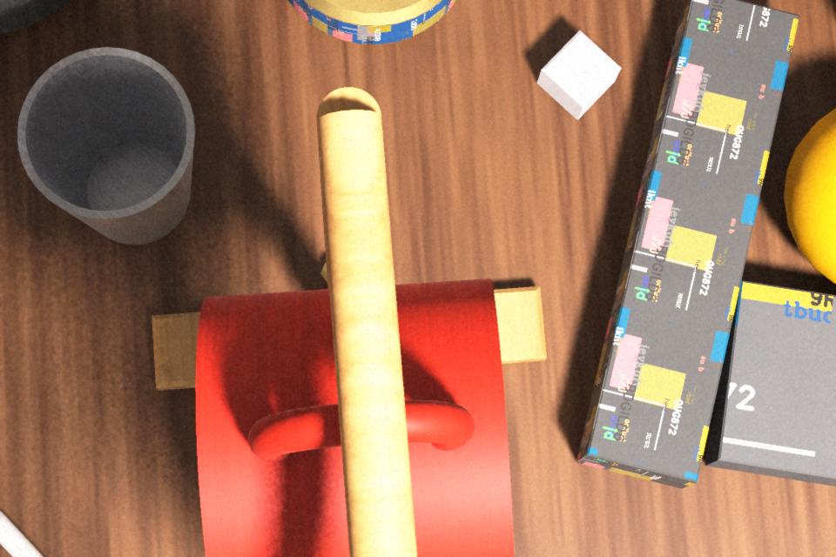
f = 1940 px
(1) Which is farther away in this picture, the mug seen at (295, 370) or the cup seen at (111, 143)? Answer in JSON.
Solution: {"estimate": "cup"}
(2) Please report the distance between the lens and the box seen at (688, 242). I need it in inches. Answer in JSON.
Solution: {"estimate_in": 30.7}
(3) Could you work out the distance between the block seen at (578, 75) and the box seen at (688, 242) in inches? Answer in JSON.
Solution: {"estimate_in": 3.3}
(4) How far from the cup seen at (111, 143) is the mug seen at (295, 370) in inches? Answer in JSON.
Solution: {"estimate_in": 13.4}
